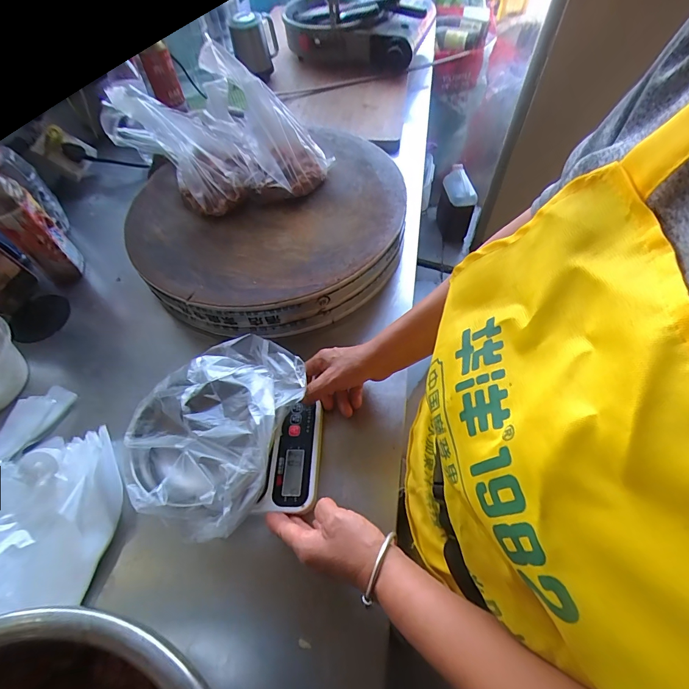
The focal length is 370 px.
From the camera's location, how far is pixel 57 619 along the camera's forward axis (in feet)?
0.927

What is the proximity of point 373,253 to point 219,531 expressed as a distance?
0.394 meters

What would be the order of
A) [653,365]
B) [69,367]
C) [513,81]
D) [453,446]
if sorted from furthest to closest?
[513,81] → [69,367] → [453,446] → [653,365]

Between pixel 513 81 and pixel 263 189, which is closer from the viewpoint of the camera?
pixel 263 189

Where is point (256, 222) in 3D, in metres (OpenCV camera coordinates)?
(-0.142, -0.196, 0.599)

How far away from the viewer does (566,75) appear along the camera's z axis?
47.01 inches

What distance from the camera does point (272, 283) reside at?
0.518 metres

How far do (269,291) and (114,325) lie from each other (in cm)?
30.1

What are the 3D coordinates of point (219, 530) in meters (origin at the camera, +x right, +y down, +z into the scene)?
(-0.119, 0.177, 0.355)

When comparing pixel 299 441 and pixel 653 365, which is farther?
pixel 299 441

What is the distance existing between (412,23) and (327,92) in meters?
0.355

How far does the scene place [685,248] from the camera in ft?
0.482

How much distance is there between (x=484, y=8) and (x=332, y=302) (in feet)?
6.592

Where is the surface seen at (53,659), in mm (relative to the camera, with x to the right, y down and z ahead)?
(-250, 270, 319)

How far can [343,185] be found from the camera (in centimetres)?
64.6

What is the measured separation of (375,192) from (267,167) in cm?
18.2

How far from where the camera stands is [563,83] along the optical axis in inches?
47.80

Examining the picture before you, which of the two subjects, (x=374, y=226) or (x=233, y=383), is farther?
(x=374, y=226)

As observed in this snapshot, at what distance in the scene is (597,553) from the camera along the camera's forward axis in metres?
0.138

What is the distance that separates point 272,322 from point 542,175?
4.837ft

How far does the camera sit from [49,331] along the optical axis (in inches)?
23.63

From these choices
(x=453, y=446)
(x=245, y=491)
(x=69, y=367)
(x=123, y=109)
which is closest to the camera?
(x=453, y=446)

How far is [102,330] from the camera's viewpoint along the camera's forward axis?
0.612 meters
